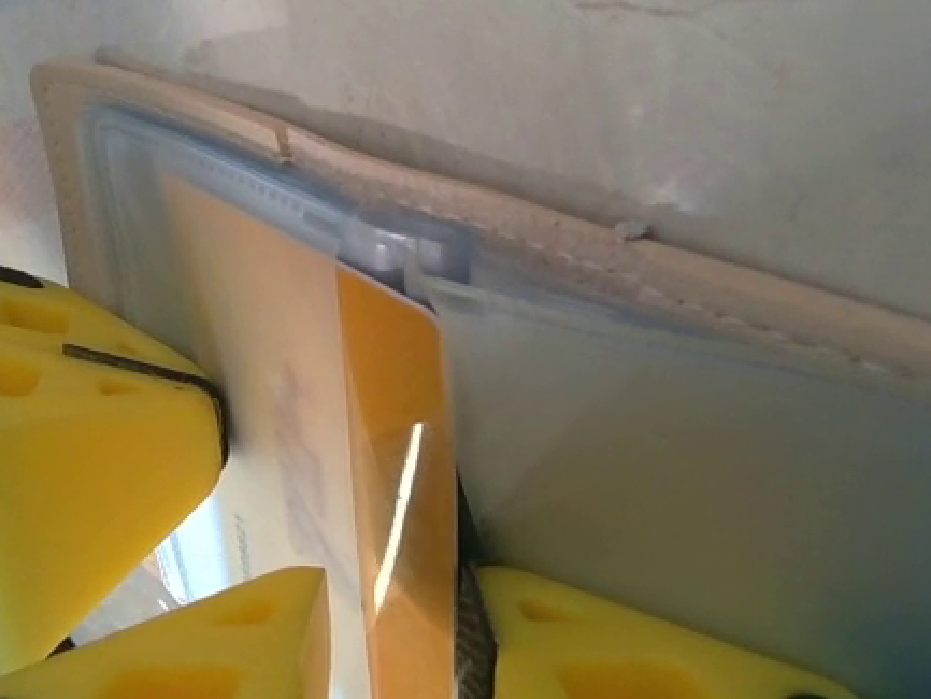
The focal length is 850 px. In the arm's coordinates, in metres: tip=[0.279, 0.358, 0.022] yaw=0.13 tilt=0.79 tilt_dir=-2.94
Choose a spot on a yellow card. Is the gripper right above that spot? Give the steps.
Yellow card: pixel (394, 418)
Where the gripper would land: (419, 591)
Gap right in the picture ≈ -0.004 m
Gap up in the picture ≈ 0.021 m
Picture right, in the arm's axes = (cos(yaw), sin(yaw)) = (cos(0.13), sin(0.13)) = (0.992, 0.130)
Picture up, in the arm's axes = (-sin(yaw), cos(yaw)) = (-0.130, 0.992)
Move = gap right × picture right + gap up × picture up = -0.004 × (0.992, 0.130) + 0.021 × (-0.130, 0.992) = (-0.007, 0.020) m
New position = tip + move = (0.279, 0.358) + (-0.007, 0.020) = (0.272, 0.378) m
Length of the move = √((-0.007)² + 0.020²) = 0.021 m
Lined up (within 0.02 m)? 0.021 ≥ 0.02, so no
